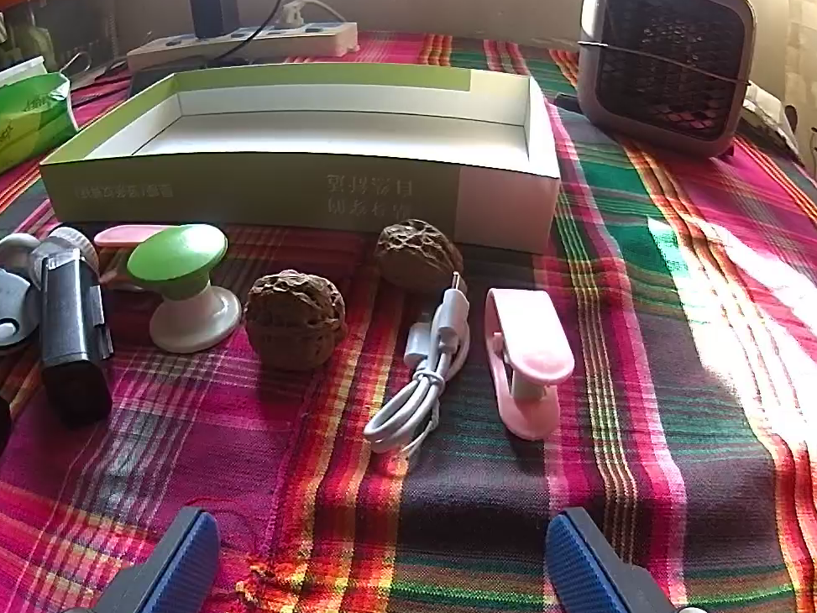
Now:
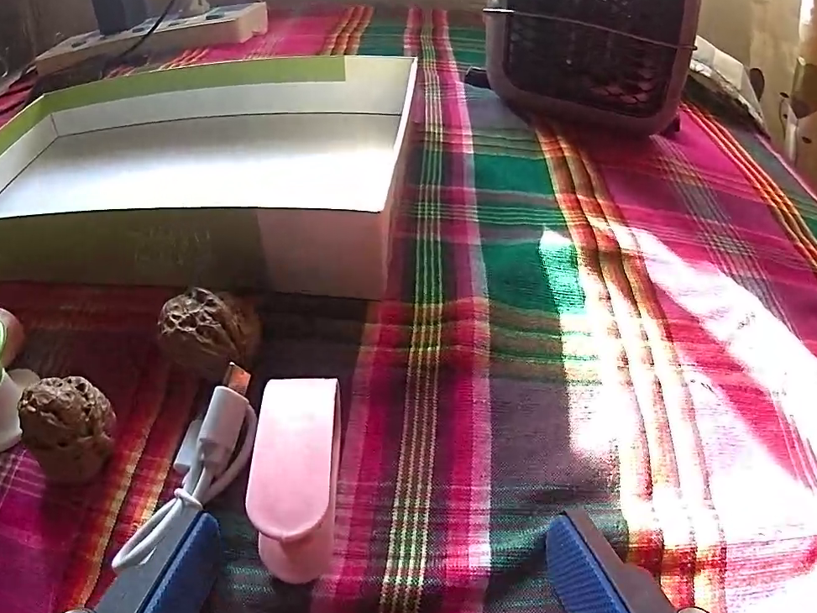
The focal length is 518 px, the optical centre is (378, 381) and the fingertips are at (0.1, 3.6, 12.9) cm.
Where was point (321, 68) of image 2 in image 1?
[446, 77]
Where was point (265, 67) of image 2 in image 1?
[400, 72]
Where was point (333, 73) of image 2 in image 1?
[458, 83]
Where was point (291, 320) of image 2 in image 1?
[473, 262]
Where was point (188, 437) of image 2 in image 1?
[415, 333]
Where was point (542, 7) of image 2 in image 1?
[631, 43]
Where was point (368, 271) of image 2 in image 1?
[538, 227]
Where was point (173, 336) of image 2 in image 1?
[400, 251]
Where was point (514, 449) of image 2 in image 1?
[662, 361]
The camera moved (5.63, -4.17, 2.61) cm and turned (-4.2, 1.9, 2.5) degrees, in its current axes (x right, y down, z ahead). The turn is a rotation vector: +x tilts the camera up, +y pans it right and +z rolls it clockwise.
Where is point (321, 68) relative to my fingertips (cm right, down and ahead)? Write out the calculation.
Match in image 1: (446, 77)
Lens distortion: too large to triangulate
Estimated depth ≈ 23.5 cm
Right of the camera ≈ -3.0 cm
Down from the camera ≈ -16.4 cm
From the fingertips = (right, down, depth) - fingertips = (-3.0, -16.4, 23.5) - (0.1, 3.6, 12.9) = (-3.1, -20.0, 10.6) cm
Between the fingers? no
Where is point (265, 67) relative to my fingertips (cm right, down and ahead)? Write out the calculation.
Match in image 1: (400, 72)
Lens distortion: too large to triangulate
Estimated depth ≈ 23.6 cm
Right of the camera ≈ -6.0 cm
Down from the camera ≈ -16.8 cm
From the fingertips = (right, down, depth) - fingertips = (-6.0, -16.8, 23.6) - (0.1, 3.6, 12.9) = (-6.1, -20.4, 10.7) cm
Between the fingers? no
